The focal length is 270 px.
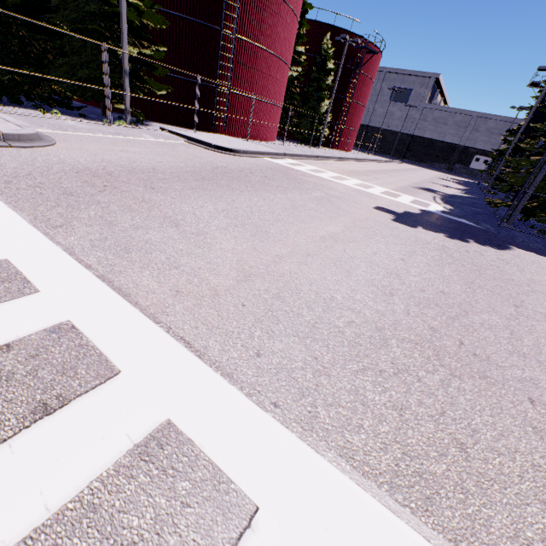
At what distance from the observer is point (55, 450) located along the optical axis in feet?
5.39

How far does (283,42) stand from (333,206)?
1998cm

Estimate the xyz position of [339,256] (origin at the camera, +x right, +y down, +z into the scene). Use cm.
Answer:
(126, -32, 520)

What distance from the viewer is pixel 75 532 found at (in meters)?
1.37

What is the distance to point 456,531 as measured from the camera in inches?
67.3

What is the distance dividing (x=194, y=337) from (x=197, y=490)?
1275mm

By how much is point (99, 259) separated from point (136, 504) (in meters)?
2.83

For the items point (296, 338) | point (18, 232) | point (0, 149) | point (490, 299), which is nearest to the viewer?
point (296, 338)

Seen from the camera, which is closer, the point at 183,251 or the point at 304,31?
the point at 183,251

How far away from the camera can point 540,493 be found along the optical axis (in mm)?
2031

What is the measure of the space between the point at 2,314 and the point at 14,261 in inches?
38.6

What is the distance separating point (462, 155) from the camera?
58000 mm

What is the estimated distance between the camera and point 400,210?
1043 centimetres

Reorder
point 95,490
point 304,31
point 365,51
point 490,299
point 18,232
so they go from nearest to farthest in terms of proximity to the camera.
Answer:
point 95,490, point 18,232, point 490,299, point 304,31, point 365,51

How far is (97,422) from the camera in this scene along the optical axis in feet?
5.98

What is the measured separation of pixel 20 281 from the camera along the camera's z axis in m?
2.82

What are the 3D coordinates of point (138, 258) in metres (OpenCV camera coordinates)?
(-1.81, -0.20, 3.68)

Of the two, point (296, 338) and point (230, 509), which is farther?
point (296, 338)

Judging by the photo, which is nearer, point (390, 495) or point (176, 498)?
point (176, 498)

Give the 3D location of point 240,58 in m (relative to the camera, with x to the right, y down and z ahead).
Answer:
(-2.27, -14.85, 18.89)

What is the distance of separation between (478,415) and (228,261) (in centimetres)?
338

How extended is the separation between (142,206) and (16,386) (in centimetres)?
403

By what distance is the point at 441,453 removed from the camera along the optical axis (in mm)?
2145
